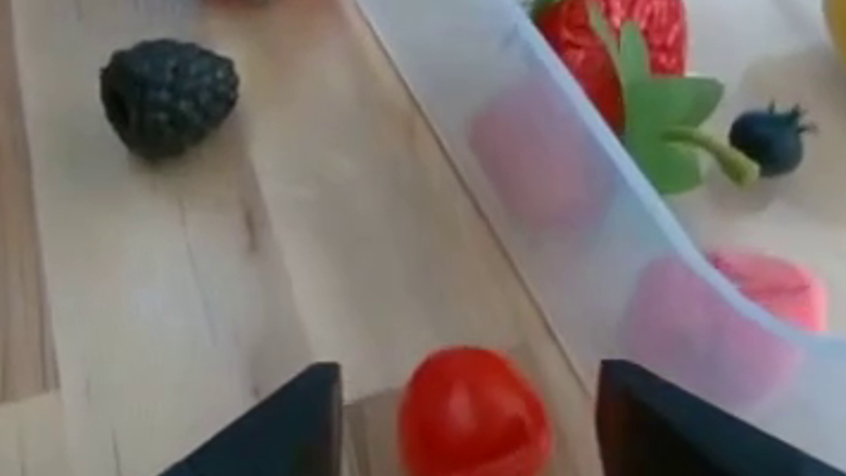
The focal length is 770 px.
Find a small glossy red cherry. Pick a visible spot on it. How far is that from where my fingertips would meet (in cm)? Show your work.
Where the fingertips would meet: at (479, 395), depth ≈ 10.9 cm
Small glossy red cherry: at (469, 422), depth ≈ 11.7 cm
Forward = object depth - fingertip depth = 11.7 - 10.9 = 0.8 cm
Right of the fingertips ≈ -0.1 cm
Down from the fingertips ≈ 0.6 cm
Straight-line distance = √(forward² + right² + down²) = √(0.8² + (-0.1)² + 0.6²) = 1.0 cm
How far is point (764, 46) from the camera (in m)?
0.188
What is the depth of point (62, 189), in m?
0.159
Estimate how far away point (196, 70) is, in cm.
15.4
